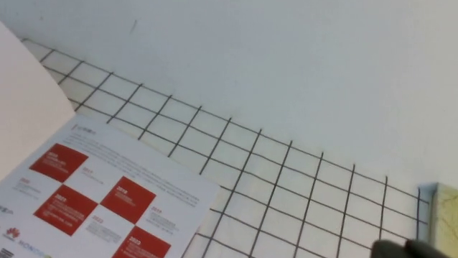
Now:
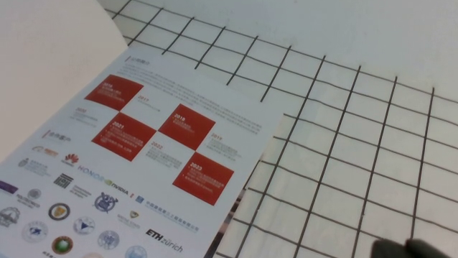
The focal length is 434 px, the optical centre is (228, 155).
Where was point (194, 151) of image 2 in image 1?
[134, 225]
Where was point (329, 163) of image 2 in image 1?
[259, 237]
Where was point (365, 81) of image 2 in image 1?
[295, 156]
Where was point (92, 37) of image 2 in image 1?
[40, 104]
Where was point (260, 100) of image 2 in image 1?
[200, 172]
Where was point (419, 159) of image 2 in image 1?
[338, 235]
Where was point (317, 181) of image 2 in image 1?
[248, 255]
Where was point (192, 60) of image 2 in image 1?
[138, 127]
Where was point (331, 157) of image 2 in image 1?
[261, 230]
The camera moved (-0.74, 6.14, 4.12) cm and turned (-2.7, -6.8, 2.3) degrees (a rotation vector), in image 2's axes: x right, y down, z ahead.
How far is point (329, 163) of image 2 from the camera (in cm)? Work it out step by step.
In image 1: (259, 237)
Lens distortion: small
Corrected for the turn = (259, 237) rotated by (2.7, 6.8, -2.3) degrees = (314, 215)
Disparity in y = 215 − 163 = 52 px
Pixels from centre = 215 − 155 = 60 px
Depth = (focal length × move down − pixels from centre × move ahead) ÷ disparity = (434 × 6.14 − 60 × 4.12) ÷ 52 = (2664.76 − 247.2) ÷ 52 = 2417.56 ÷ 52 = 46.5 cm
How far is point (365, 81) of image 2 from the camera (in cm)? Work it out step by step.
In image 1: (295, 156)
Lens distortion: small
Corrected for the turn = (295, 156) rotated by (2.7, 6.8, -2.3) degrees = (349, 131)
Disparity in y = 131 − 81 = 50 px
Pixels from centre = 131 − 155 = -24 px
Depth = (focal length × move down − pixels from centre × move ahead) ÷ disparity = (434 × 6.14 − (-24) × 4.12) ÷ 50 = (2664.76 − (-98.88)) ÷ 50 = 2763.64 ÷ 50 = 55.3 cm
